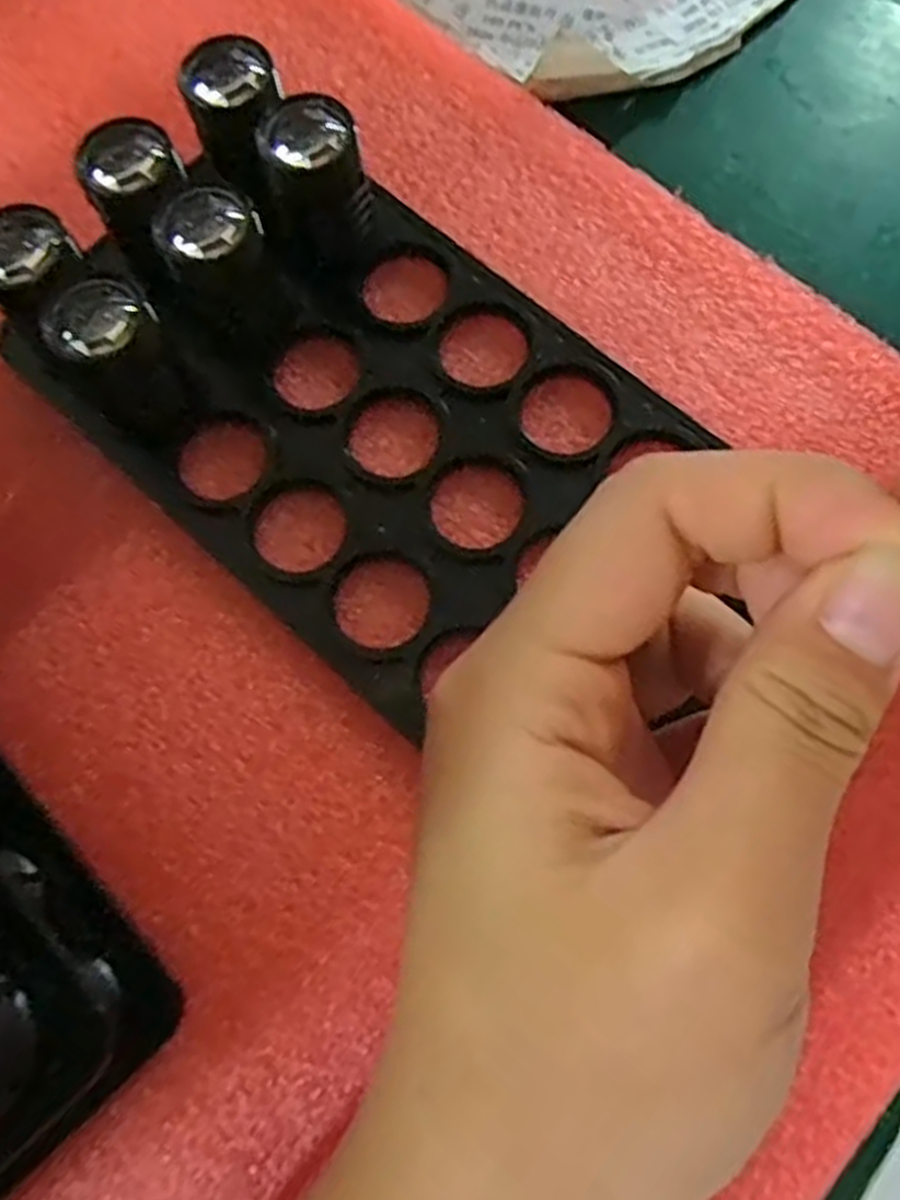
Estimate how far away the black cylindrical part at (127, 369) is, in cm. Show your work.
Edges: (68, 286), (176, 437)
Actual size ≈ 4.3 cm
Apparent size = √((176 − 68)² + (437 − 286)²) = 186 px
Focal length ≈ 860 px
Depth = focal length × actual size / apparent size = 860 × 4.3 / 186 = 19.9 cm
